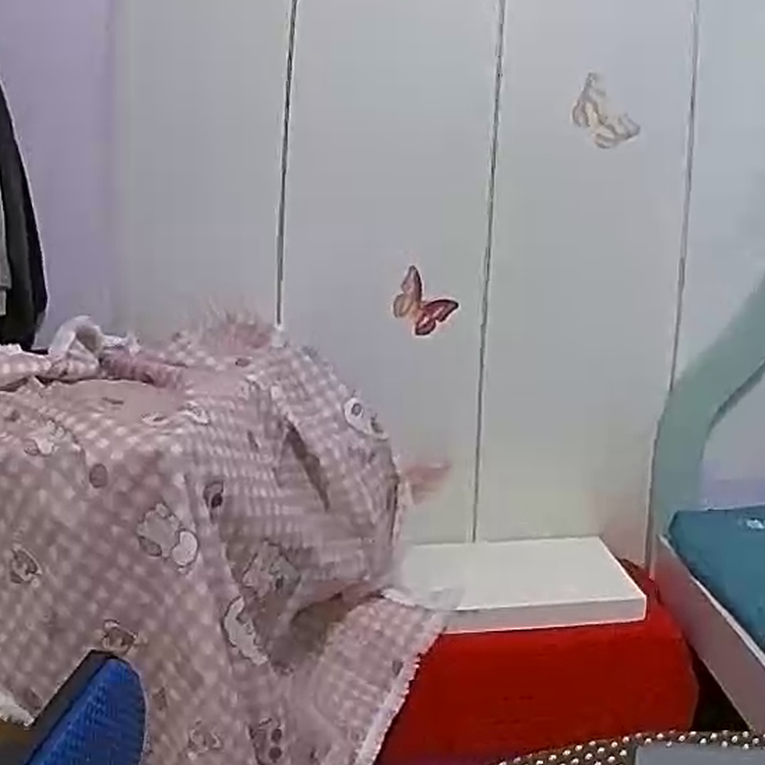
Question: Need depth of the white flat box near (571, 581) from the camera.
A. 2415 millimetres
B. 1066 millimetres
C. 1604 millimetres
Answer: C

